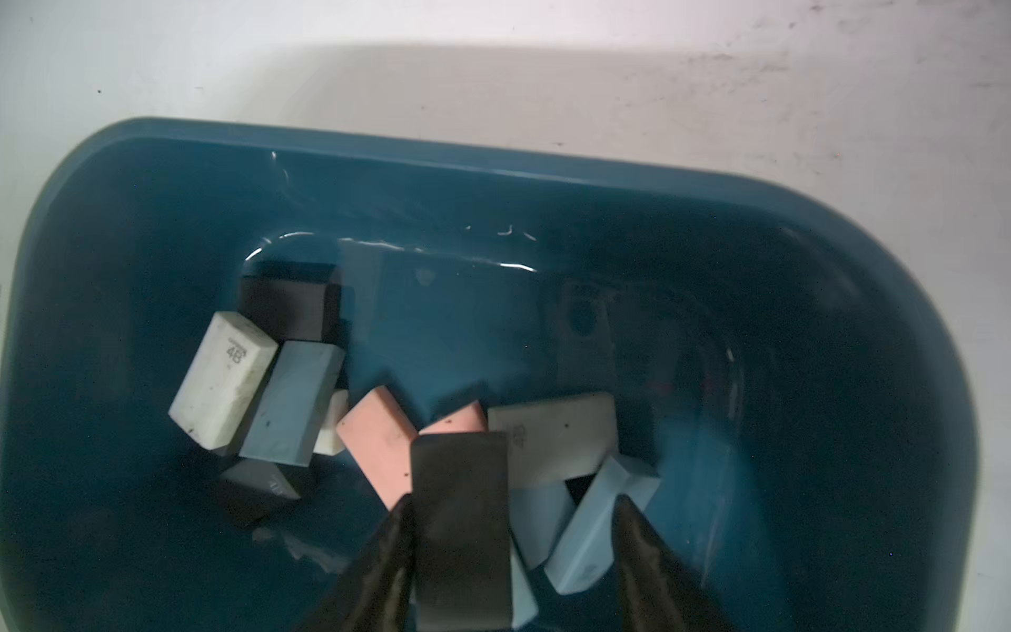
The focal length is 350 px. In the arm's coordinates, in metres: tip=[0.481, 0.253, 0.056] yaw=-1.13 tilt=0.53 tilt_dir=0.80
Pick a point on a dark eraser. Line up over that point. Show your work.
Dark eraser: pixel (460, 492)
Going straight down, the gripper lands at: (511, 516)
Error right in the image ≈ -0.011 m
Error up in the image ≈ 0.010 m
Image right, in the arm's axes = (cos(yaw), sin(yaw)) = (cos(-1.13), sin(-1.13)) = (0.427, -0.904)
Image up, in the arm's axes = (-sin(yaw), cos(yaw)) = (0.904, 0.427)
Move = error right · image right + error up · image up = -0.011 · (0.427, -0.904) + 0.010 · (0.904, 0.427) = (0.004, 0.014) m
New position = tip + move = (0.481, 0.253) + (0.004, 0.014) = (0.485, 0.267) m
Distance to move = √(0.004² + 0.014²) = 0.015 m
Lined up already (within 0.02 m)? 0.015 < 0.02, so yes
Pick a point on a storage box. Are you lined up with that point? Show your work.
Storage box: pixel (821, 384)
Going straight down, the gripper lands at: (511, 516)
Error right in the image ≈ 0.077 m
Error up in the image ≈ 0.034 m
Image right, in the arm's axes = (cos(yaw), sin(yaw)) = (cos(-1.13), sin(-1.13)) = (0.427, -0.904)
Image up, in the arm's axes = (-sin(yaw), cos(yaw)) = (0.904, 0.427)
Move = error right · image right + error up · image up = 0.077 · (0.427, -0.904) + 0.034 · (0.904, 0.427) = (0.064, -0.055) m
New position = tip + move = (0.481, 0.253) + (0.064, -0.055) = (0.545, 0.198) m
Distance to move = √(0.064² + (-0.055)²) = 0.084 m
Lined up (within 0.02 m)? 0.084 ≥ 0.02, so no
